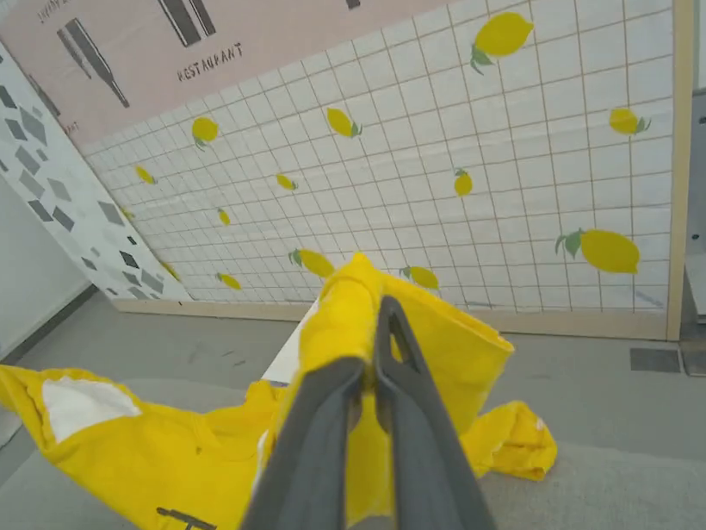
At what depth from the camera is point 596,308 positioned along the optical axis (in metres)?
0.753

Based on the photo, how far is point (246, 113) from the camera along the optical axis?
2.631ft

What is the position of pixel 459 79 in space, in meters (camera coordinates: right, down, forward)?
(0.154, -0.267, 0.609)

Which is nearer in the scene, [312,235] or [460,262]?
[460,262]

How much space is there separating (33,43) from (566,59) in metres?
1.079

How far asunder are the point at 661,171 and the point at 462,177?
27.3 centimetres

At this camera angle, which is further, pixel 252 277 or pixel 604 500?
pixel 252 277

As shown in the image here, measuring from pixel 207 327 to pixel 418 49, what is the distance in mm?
1076

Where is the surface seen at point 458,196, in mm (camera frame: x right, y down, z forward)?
(182, -117, 730)

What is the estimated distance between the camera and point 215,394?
536 mm

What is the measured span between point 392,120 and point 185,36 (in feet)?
1.329

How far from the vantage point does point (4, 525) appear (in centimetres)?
46.3

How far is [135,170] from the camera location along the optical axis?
1052 millimetres

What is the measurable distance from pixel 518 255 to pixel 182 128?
2.377ft

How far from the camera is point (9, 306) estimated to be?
1765 mm

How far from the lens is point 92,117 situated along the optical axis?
995 millimetres

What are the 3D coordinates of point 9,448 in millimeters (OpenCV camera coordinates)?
(-1076, 576, 1297)

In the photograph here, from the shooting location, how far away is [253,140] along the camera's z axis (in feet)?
2.755

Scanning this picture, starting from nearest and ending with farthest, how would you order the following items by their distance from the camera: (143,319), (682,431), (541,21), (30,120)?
(541,21) → (682,431) → (30,120) → (143,319)

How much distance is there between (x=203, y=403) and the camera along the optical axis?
0.517m

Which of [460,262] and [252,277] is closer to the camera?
[460,262]

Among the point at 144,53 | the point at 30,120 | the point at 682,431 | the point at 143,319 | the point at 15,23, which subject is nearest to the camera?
the point at 682,431

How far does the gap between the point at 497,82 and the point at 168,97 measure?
2.100 feet
